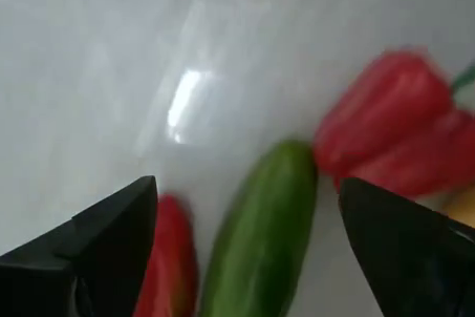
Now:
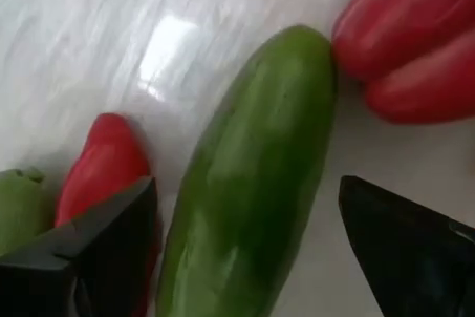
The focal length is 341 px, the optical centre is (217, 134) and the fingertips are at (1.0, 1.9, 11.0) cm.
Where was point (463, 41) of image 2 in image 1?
[394, 152]
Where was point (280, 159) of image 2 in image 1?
[282, 222]
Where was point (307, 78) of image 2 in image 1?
[296, 171]
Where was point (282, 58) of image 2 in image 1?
[280, 158]
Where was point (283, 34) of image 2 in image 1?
[280, 143]
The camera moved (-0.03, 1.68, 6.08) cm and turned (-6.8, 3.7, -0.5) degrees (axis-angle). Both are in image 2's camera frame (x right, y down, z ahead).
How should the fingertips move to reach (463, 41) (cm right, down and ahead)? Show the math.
In image 1: (394, 152)
Lens distortion: small
With the camera's turn undone = (394, 152) rotated by (6.8, -3.7, 0.5) degrees = (367, 113)
Disparity in x = 367 - 463 = -96 px
Pixels from centre = 367 - 217 = 150 px
Depth = (focal length * move right - pixels from centre * move ahead) / disparity = (341 * (-0.03) - 150 * 6.08) / (-96) = (-10.23 - 912) / (-96) = -922.23 / (-96) = 9.6 cm
Right of the camera = (x - centre x) * depth / focal length = (463 - 217) * 9.6 / 341 = 6.9 cm
Down from the camera = (y - centre y) * depth / focal length = (41 - 134) * 9.6 / 341 = -2.6 cm
From the fingertips = (right, down, depth) - fingertips = (6.9, -2.6, 9.6) - (1.0, 1.9, 11.0) = (5.9, -4.5, -1.4) cm
Between the fingers? no
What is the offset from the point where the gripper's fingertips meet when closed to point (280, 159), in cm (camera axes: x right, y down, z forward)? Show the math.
In image 1: (282, 222)
Lens distortion: small
With the camera's turn undone = (282, 222) rotated by (6.8, -3.7, 0.5) degrees = (258, 180)
Disparity in x = 258 - 280 = -22 px
Pixels from centre = 258 - 217 = 41 px
Depth = (focal length * move right - pixels from centre * move ahead) / disparity = (341 * (-0.03) - 41 * 6.08) / (-22) = (-10.23 - 249.28) / (-22) = -259.51 / (-22) = 11.8 cm
Right of the camera = (x - centre x) * depth / focal length = (280 - 217) * 11.8 / 341 = 2.2 cm
Down from the camera = (y - centre y) * depth / focal length = (159 - 134) * 11.8 / 341 = 0.9 cm
From the fingertips = (right, down, depth) - fingertips = (2.2, 0.9, 11.8) - (1.0, 1.9, 11.0) = (1.2, -1.0, 0.8) cm
Between the fingers? maybe
